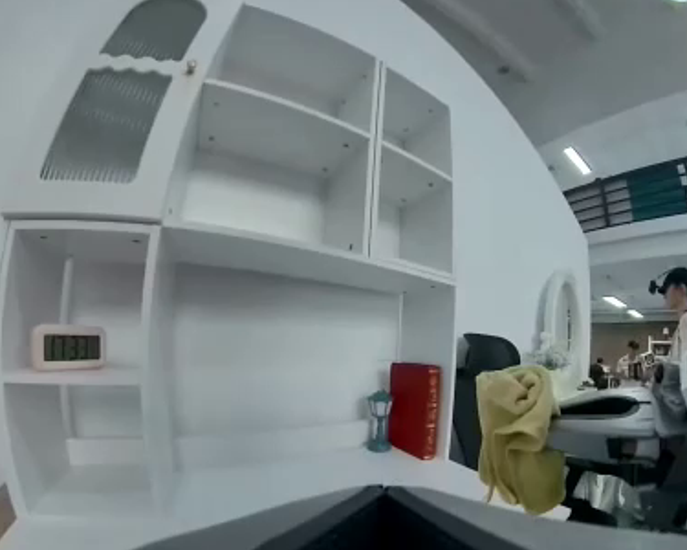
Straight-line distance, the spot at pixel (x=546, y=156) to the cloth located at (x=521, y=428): 528.6cm.
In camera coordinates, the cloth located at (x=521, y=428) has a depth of 16.9cm.
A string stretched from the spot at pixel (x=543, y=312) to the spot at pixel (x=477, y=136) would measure 101.8cm.
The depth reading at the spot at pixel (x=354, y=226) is 67.6cm.
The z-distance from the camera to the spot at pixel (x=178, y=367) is 62.7cm.
